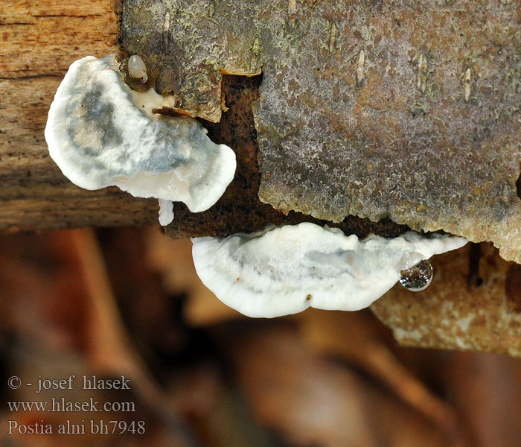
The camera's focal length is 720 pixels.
Q: how far away is the fungus cap at (308, 267) from the camera in this shot
Give it in cm. Number only.
A: 8.1
Q: What's the physical length of the fungus cap at (308, 267)? Give it in cm. Number only.
A: 3.0
Q: What distance is the small white droplet at (417, 276) from the camera at? Give it in cm. Number only.
A: 8.6
Q: Any idea how far the fungus cap at (308, 267) is from the small white droplet at (417, 276)? Give it in cm. Number only.
A: 1.4
